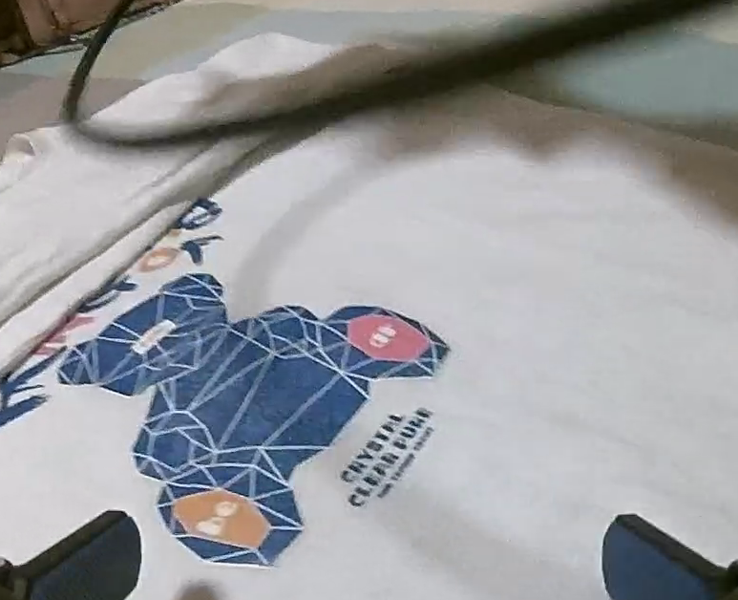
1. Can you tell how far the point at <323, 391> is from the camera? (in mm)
210 mm
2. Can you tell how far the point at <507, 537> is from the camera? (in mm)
163 mm
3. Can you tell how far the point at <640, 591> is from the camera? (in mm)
117 mm
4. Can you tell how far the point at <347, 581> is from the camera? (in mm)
159 mm
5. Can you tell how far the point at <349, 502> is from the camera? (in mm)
178 mm
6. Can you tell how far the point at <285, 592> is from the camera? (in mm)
158 mm
